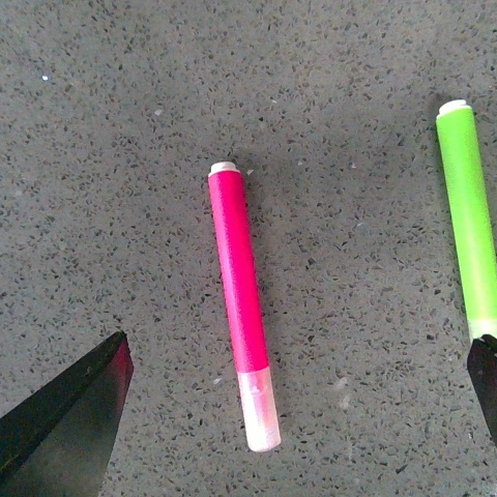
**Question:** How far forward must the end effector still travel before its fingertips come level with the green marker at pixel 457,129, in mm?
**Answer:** 103 mm

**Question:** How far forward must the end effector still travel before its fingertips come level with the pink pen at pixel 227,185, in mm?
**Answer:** 100 mm

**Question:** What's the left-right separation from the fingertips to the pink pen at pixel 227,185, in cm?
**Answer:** Left: 2 cm

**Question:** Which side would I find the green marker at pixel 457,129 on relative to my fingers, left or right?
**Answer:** Right

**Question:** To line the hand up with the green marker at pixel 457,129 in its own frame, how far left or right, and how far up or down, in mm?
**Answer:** Right: 77 mm, up: 28 mm

